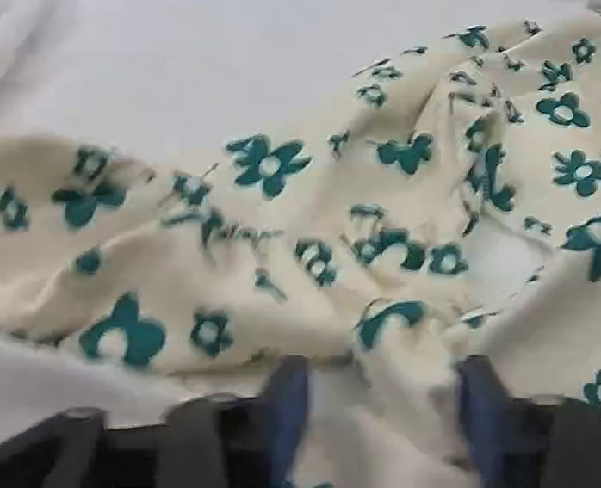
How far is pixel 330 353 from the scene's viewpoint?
0.187m

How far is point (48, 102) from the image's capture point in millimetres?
333

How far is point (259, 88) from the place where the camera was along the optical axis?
35.6cm

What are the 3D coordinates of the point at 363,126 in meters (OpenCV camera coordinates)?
(0.026, -0.050, 0.269)

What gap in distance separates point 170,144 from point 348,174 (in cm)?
9.9

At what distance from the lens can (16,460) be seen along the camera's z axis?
0.277ft

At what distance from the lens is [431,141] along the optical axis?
269mm

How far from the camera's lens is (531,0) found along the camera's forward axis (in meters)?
0.491

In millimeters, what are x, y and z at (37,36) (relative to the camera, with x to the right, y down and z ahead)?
(-184, -138, 397)

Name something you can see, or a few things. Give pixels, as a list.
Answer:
- flowered garment [299, 219]

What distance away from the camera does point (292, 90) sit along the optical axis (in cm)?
35.6

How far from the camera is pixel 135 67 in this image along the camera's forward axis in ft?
1.215
